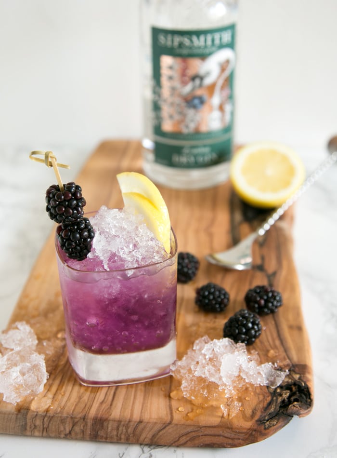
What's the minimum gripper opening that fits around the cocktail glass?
7.9 centimeters
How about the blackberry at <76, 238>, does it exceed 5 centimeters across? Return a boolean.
False
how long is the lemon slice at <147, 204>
6.2 centimeters
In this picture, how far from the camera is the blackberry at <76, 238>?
57.1 centimeters
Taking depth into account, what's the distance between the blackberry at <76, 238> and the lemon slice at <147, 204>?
6.2 centimeters
